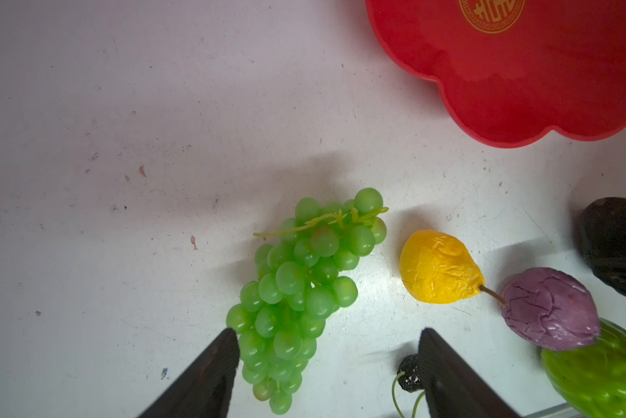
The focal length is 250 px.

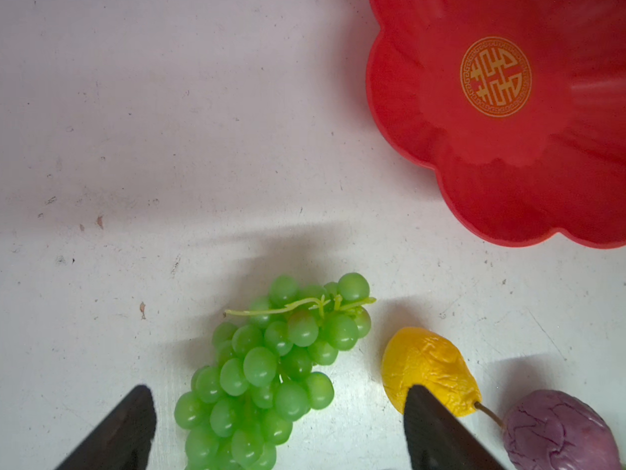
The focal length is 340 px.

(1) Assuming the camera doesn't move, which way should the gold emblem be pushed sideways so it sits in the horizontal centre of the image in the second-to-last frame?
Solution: Left
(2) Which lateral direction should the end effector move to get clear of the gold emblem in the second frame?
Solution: Left
